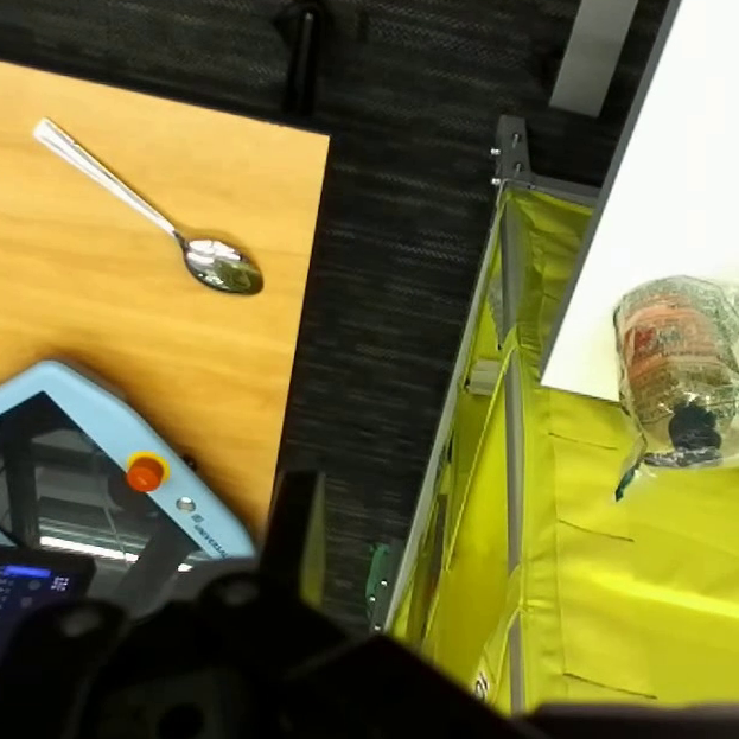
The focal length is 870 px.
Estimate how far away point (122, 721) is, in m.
0.10
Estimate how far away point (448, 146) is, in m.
1.38
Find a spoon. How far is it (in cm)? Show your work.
Position in the image: (225, 271)
Opposite edges: (36, 139), (257, 292)
Apparent span = sqrt((257 - 36)^2 + (292 - 139)^2) = 269 px
Actual span ≈ 19.2 cm
Depth = focal length * actual span / apparent span = 870 * 19.2 / 269 = 62.1 cm
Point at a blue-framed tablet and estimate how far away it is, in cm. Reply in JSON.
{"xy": [46, 460], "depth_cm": 76.2}
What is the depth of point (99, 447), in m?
0.75
